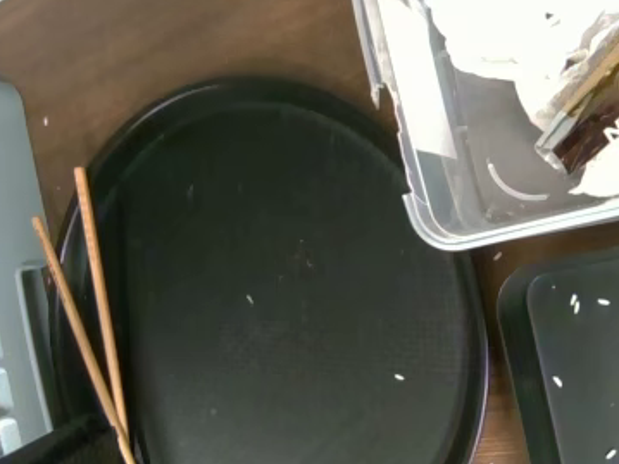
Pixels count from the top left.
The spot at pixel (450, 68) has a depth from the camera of 31.8 centimeters.
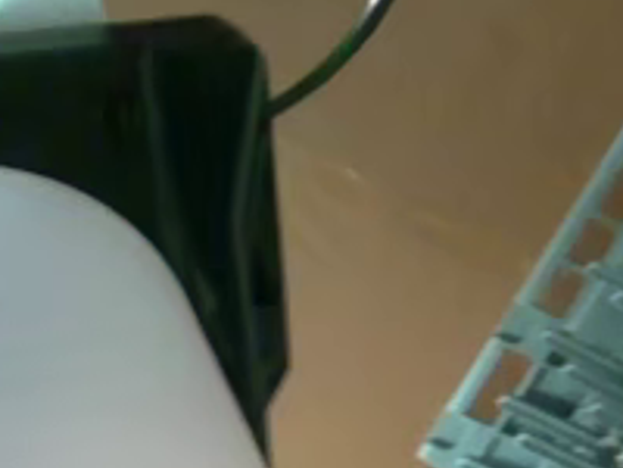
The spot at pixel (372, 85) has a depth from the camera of 86.5 centimeters.
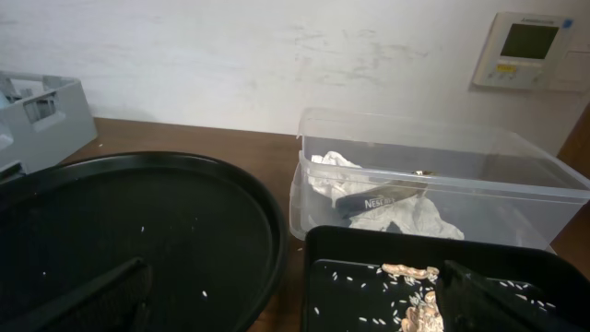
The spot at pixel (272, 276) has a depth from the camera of 27.7 centimeters.
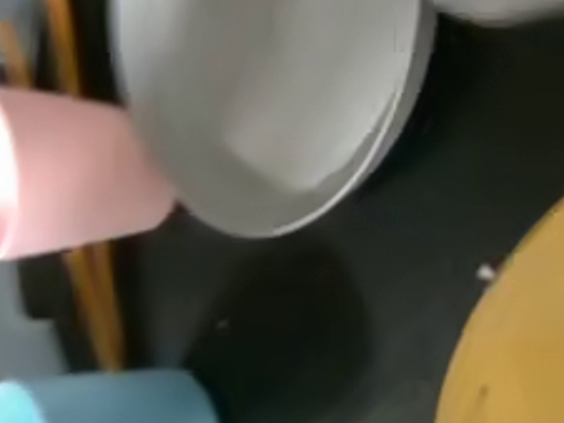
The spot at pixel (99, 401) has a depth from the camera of 35.6 centimeters.
